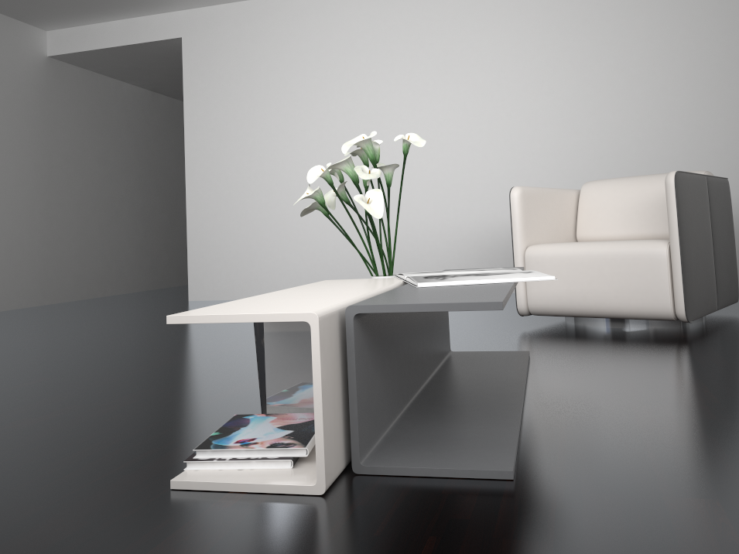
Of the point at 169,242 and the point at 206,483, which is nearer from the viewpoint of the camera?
the point at 206,483

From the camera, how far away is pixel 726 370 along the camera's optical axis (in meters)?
2.07

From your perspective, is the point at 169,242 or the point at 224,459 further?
the point at 169,242

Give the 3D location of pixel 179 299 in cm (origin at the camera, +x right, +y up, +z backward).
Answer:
(-167, -19, -611)

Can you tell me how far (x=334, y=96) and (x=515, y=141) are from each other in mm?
1486

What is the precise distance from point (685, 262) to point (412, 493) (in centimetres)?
196

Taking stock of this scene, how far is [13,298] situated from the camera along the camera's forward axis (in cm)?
582

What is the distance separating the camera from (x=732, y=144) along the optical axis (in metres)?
4.55

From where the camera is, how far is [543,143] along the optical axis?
16.1ft

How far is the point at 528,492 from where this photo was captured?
3.95 ft

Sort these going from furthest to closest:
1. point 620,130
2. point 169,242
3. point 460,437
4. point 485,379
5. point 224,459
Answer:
point 169,242 > point 620,130 > point 485,379 > point 460,437 > point 224,459

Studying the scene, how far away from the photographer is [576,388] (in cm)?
195

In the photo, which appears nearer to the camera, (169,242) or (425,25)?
(425,25)

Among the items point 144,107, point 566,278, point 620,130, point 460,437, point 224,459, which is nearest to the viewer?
point 224,459

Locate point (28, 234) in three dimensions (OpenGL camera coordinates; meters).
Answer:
(-2.96, 0.37, -5.95)

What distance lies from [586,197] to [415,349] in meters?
2.05

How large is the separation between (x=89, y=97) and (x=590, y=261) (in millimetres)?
5539

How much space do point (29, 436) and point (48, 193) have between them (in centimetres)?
502

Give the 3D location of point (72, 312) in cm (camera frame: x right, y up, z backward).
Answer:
(-223, -26, -521)

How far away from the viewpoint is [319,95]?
537 cm

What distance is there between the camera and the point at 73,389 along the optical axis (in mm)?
2291

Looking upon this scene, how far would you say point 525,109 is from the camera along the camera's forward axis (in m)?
4.92

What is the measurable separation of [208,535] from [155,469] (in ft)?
1.24
